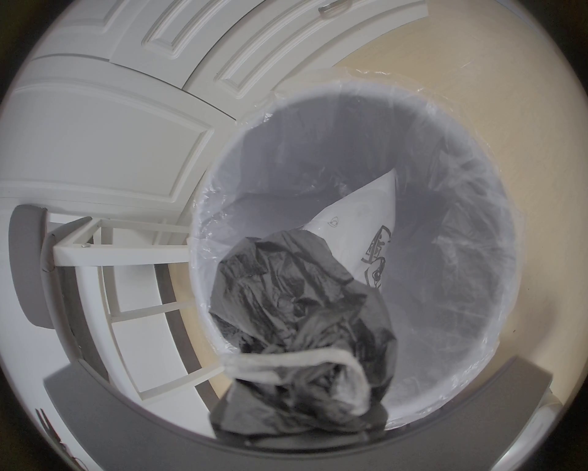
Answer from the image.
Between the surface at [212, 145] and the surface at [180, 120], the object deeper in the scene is the surface at [212, 145].
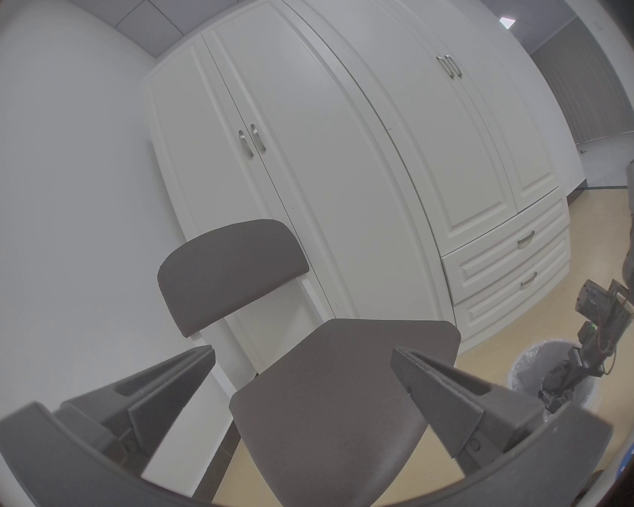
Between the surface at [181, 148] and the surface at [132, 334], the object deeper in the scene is the surface at [181, 148].
